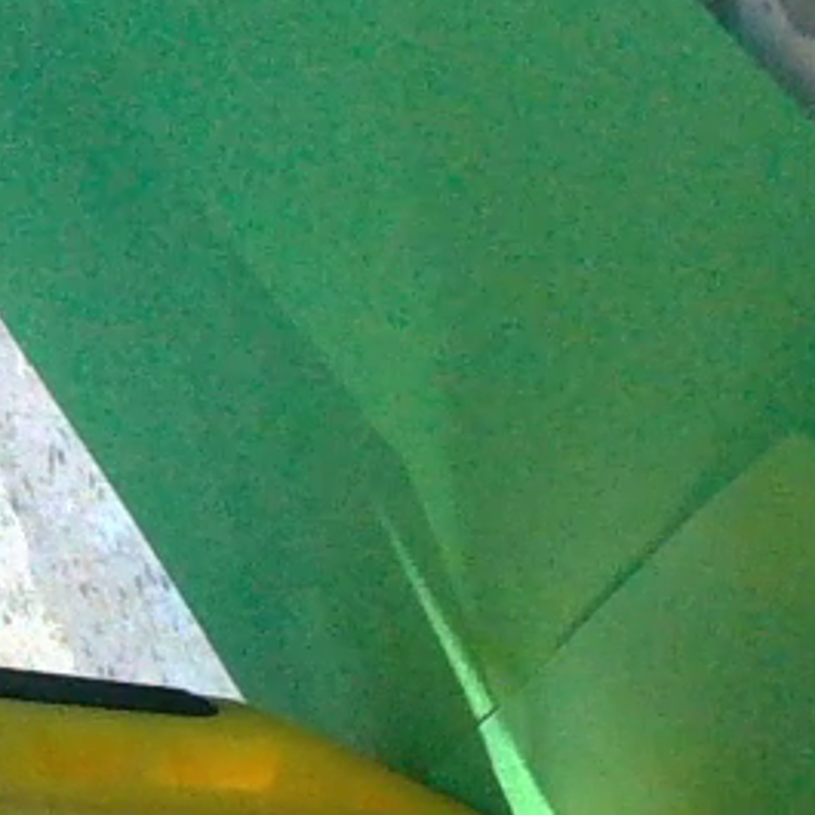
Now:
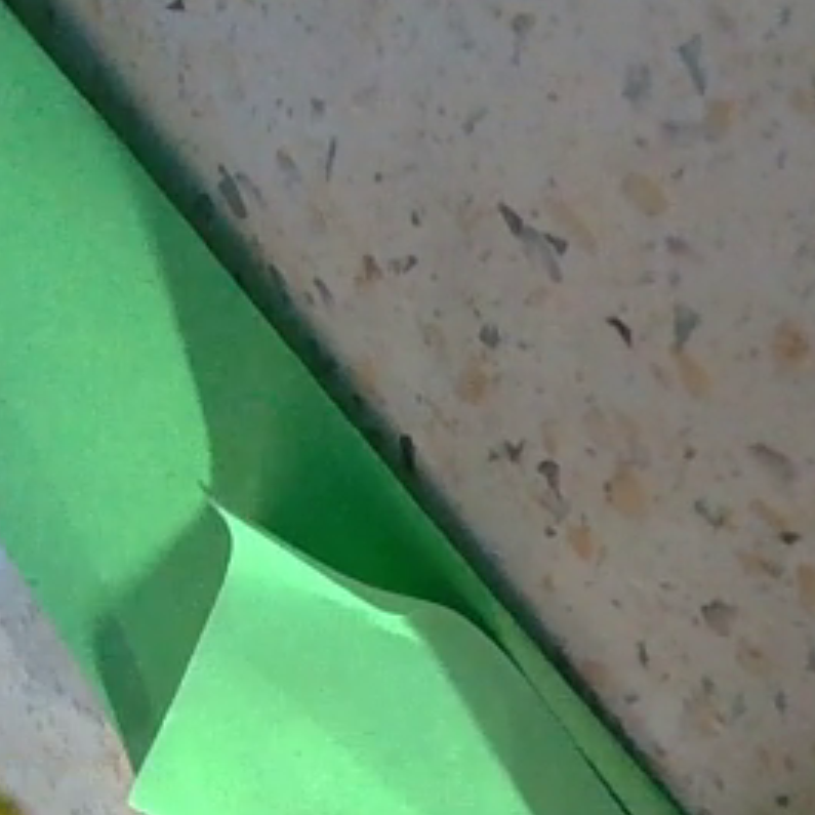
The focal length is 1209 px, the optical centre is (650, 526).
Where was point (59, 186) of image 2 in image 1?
out of view
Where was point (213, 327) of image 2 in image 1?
[686, 217]
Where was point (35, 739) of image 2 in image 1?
hidden
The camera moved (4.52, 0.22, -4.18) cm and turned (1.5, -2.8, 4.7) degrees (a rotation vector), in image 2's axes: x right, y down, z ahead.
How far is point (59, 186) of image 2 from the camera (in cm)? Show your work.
In image 1: out of view, so can't triangulate
Depth: about 12.8 cm
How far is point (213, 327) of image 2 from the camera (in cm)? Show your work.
In image 1: (686, 217)
Lens distortion: small
Corrected for the turn = (686, 217) rotated by (-1.5, 2.8, -4.7) degrees = (721, 246)
Disparity in x = 721 - 213 = 508 px
Pixels from centre = 721 - 650 = 71 px
Depth = (focal length * move right - pixels from centre * move ahead) / disparity = (1209 * 4.52 - 71 * (-4.18)) / 508 = (5464.68 - (-296.78)) / 508 = 5761.46 / 508 = 11.3 cm
